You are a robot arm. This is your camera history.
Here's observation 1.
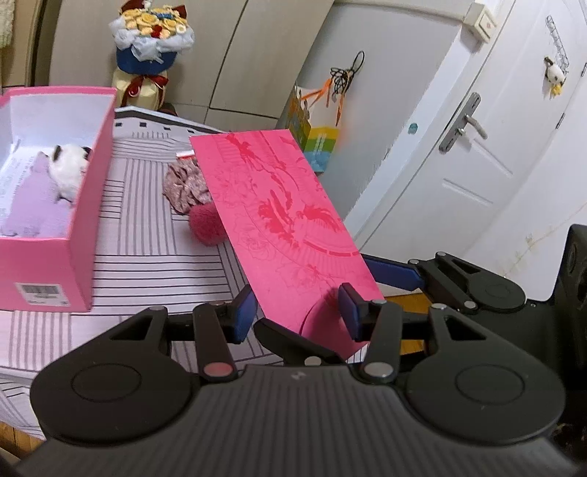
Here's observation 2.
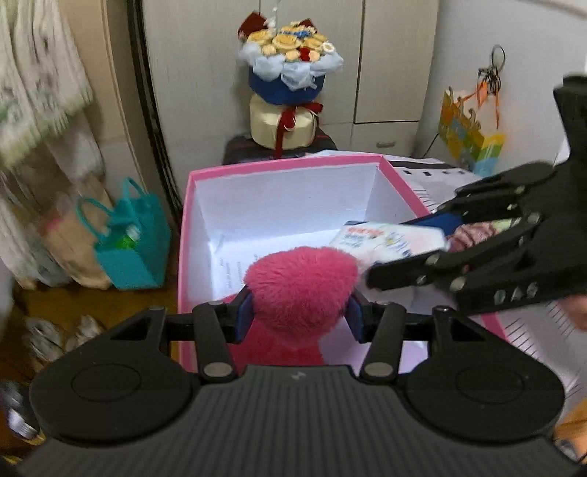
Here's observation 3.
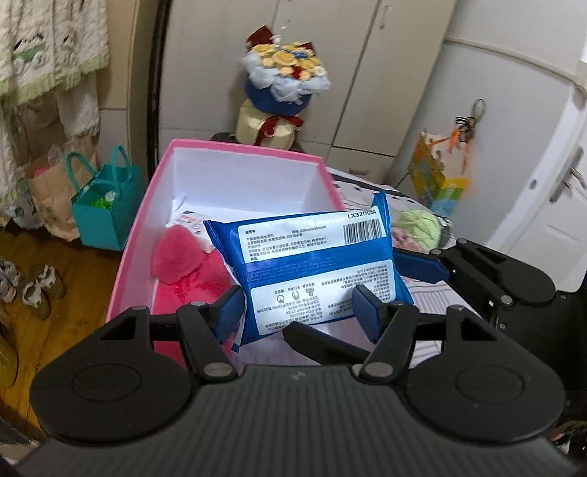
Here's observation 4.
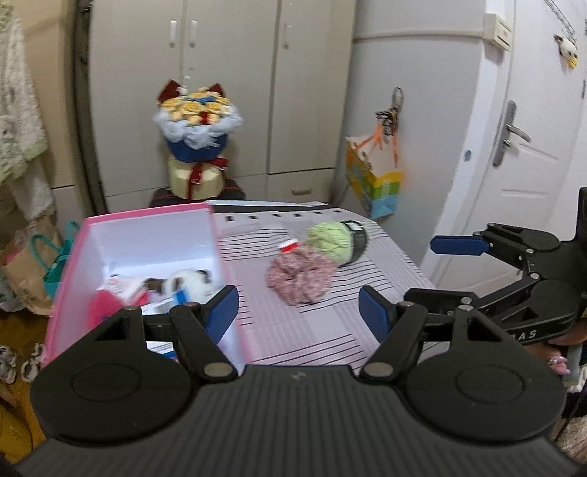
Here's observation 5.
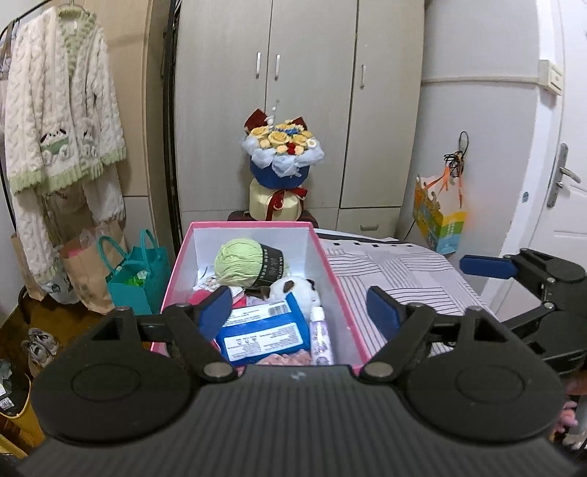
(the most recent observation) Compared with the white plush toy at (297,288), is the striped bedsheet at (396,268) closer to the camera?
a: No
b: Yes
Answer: a
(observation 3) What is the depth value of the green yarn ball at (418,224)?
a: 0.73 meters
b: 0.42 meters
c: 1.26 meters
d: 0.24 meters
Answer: b
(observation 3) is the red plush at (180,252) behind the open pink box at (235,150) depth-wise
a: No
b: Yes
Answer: a
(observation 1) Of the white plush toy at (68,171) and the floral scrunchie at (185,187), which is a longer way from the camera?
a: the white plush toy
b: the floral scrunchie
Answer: b
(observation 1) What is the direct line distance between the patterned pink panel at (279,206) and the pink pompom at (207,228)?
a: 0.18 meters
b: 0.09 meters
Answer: a
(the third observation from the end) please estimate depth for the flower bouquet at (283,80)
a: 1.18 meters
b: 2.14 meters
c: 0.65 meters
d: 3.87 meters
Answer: c
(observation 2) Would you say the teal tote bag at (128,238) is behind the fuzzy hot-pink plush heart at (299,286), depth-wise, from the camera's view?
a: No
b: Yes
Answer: b
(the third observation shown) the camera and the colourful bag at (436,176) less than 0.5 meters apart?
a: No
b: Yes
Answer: a
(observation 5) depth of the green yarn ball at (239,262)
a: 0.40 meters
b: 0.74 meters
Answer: a
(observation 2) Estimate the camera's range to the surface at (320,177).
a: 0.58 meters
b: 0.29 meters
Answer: b
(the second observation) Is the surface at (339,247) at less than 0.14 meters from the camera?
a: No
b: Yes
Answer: a
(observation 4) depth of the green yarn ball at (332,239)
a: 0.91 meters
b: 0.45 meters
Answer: b
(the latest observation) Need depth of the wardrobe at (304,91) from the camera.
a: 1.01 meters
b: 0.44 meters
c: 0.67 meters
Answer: a
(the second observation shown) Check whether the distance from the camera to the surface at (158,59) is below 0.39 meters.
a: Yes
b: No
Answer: b
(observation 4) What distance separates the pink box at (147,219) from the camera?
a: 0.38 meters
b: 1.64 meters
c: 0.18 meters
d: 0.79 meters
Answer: a
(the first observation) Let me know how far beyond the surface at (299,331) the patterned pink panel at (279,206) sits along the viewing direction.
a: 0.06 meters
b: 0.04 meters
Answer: b
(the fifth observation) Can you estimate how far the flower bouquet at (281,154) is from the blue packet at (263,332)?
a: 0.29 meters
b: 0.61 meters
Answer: b
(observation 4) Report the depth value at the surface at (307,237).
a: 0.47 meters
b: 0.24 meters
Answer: a
